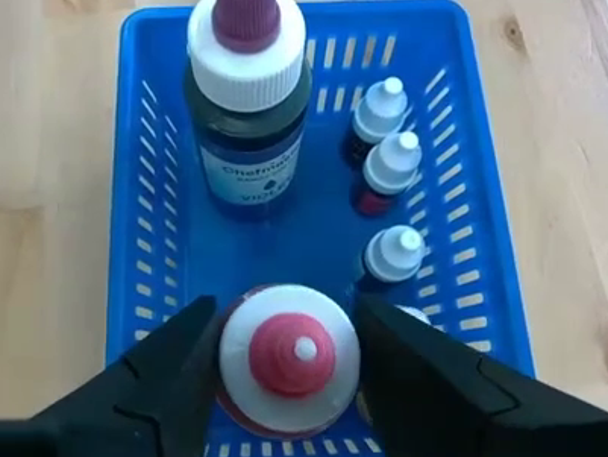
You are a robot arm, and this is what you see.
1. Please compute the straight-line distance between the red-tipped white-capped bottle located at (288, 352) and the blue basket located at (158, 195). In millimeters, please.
97
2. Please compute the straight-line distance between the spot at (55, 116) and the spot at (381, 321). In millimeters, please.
180
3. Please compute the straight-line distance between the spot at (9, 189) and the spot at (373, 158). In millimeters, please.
148
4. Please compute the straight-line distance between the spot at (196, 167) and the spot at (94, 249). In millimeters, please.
53
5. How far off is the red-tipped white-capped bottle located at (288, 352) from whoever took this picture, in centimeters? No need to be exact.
9
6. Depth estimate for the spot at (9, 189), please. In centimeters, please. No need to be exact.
20
